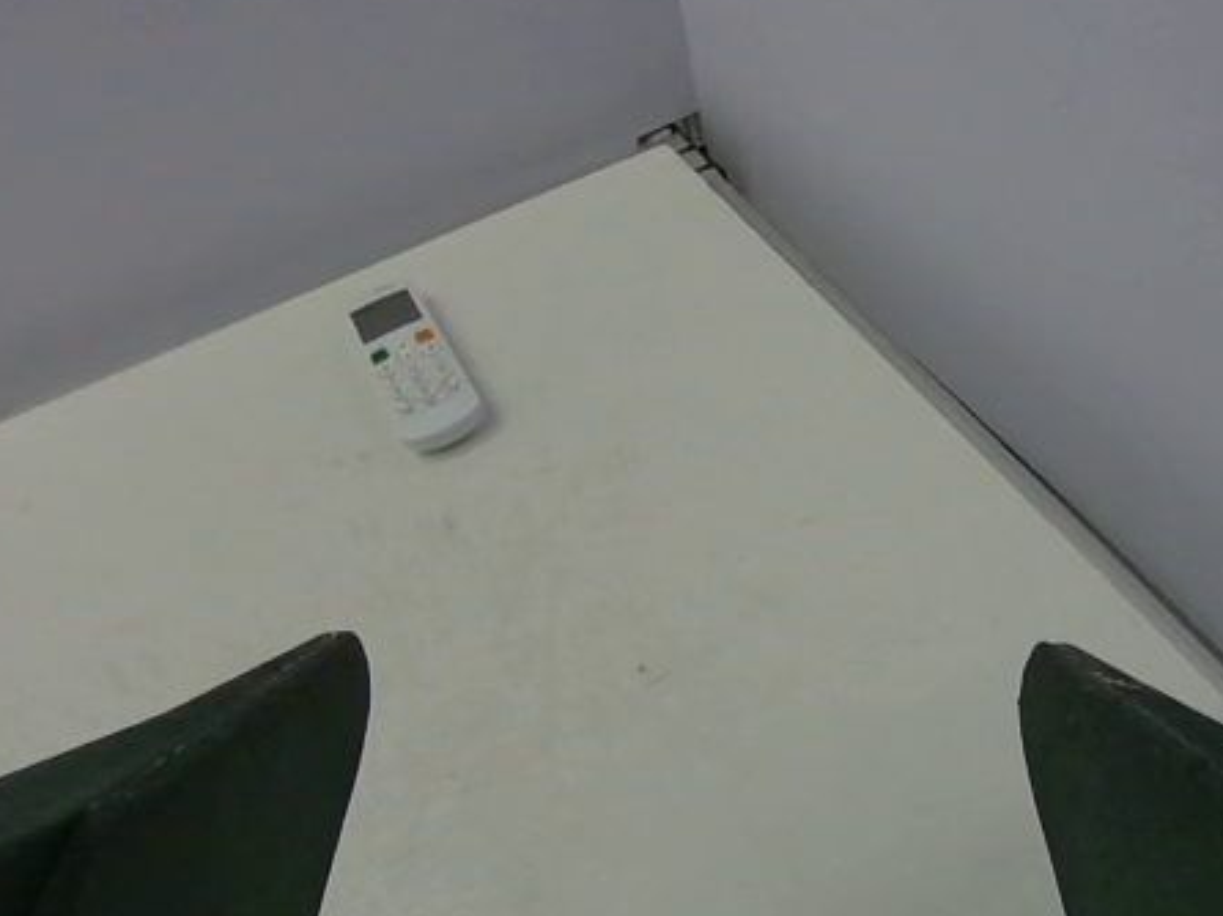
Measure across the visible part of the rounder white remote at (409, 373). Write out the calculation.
Actual size: about 4.3 cm
Edge pixels: (379, 389), (453, 352)
Size in pixels = sqrt((453 - 379)^2 + (389 - 352)^2) = 83 px
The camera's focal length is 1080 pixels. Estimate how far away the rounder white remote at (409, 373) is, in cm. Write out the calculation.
Depth = focal length * actual size / size in pixels = 1080 * 4.3 / 83 = 56.0 cm
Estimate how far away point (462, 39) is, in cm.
64.4
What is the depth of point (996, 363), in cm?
52.0
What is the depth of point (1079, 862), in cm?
12.4
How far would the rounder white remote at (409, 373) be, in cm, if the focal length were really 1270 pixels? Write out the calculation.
Depth = focal length * actual size / size in pixels = 1270 * 4.3 / 83 = 65.8 cm
